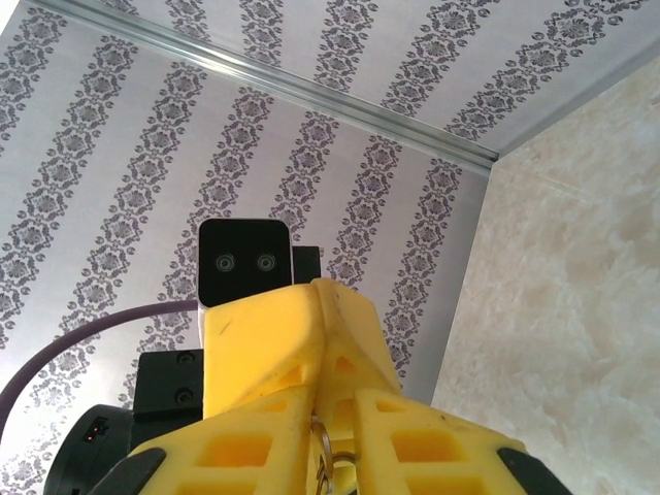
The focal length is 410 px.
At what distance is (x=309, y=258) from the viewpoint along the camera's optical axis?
198 millimetres

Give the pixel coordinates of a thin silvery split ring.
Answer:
(324,438)

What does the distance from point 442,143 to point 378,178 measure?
5.77 inches

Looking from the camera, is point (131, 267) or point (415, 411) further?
point (131, 267)

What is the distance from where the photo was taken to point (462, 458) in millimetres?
63

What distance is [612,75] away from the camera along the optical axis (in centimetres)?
51.2

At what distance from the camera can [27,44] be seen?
74.7 centimetres

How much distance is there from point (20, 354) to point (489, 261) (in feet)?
2.633

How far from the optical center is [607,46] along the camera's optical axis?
0.495 meters

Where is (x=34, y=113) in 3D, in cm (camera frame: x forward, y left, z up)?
(73.3, 54.0, 25.2)

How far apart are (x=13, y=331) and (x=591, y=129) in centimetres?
93.4

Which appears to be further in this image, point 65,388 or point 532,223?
point 65,388

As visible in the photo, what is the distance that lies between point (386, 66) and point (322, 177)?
228 millimetres

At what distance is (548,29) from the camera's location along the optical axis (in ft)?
1.639

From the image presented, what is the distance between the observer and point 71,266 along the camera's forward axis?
706 millimetres

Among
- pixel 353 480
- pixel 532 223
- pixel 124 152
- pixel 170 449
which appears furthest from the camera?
pixel 124 152

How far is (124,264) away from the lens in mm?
717

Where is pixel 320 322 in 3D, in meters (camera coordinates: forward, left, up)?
(0.088, 0.002, -0.015)
